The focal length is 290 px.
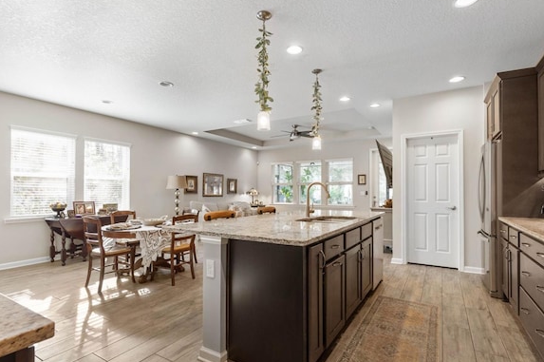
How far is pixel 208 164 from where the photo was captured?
8.24 metres

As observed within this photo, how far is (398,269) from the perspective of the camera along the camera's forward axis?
4.26 m

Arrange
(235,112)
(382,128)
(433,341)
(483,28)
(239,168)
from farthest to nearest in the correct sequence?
(239,168), (382,128), (235,112), (483,28), (433,341)

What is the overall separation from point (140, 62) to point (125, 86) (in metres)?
0.97

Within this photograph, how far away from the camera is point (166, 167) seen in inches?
273

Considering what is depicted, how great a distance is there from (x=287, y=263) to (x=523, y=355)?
1.88 meters

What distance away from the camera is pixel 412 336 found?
2.31 metres

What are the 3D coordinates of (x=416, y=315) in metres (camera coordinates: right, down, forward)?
(1.36, 1.27, 2.69)

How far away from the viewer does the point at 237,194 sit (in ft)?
31.0

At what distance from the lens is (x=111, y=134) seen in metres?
5.77

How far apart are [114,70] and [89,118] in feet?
7.69

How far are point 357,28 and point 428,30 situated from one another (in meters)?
0.68

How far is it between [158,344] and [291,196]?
778 centimetres

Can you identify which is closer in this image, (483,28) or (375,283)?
(483,28)

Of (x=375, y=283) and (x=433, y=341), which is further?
(x=375, y=283)

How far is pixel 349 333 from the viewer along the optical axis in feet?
7.73

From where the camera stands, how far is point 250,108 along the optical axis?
5.30 metres

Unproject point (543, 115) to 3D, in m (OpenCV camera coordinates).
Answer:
(2.54, -0.61, 2.73)

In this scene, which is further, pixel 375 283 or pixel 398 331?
pixel 375 283

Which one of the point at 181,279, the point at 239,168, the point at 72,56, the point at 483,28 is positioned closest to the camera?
the point at 483,28

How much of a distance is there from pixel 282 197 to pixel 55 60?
7.51m

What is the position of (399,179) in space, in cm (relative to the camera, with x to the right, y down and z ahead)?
(204, -3, 464)
